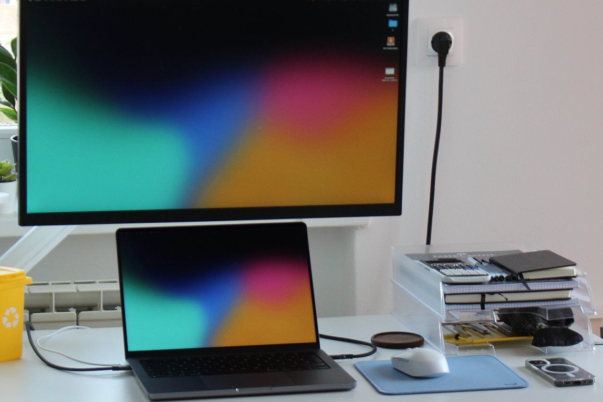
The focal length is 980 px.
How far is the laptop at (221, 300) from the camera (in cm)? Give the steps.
Edges: (132, 373), (347, 373)
Physical size ≈ 33.3 cm
Size in pixels = 347 − 132 = 215 px
Distance from the camera = focal length × physical size ÷ size in pixels = 980 × 33.3 ÷ 215 = 151.8 cm
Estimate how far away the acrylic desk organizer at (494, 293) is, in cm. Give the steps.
Edges: (394, 301), (592, 301)
Physical size ≈ 33.1 cm
Size in pixels = 592 − 394 = 198 px
Distance from the camera = focal length × physical size ÷ size in pixels = 980 × 33.1 ÷ 198 = 163.8 cm
